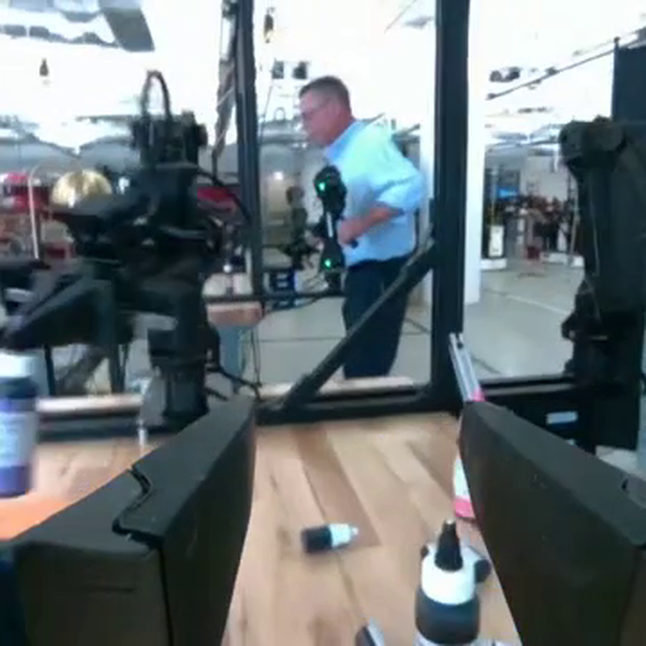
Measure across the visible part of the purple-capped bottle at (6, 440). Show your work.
Actual size ≈ 9.1 cm
Edge pixels: (3, 495), (13, 354)
Apparent size = √((13 - 3)² + (495 - 354)²) = 141 px
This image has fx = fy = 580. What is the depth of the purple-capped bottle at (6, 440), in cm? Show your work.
Depth = focal length × actual size / apparent size = 580 × 9.1 / 141 = 37.4 cm
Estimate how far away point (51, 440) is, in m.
0.761
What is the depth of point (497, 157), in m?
4.578
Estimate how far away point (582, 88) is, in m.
4.282
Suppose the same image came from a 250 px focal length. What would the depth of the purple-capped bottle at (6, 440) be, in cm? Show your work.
Depth = focal length × actual size / apparent size = 250 × 9.1 / 141 = 16.1 cm
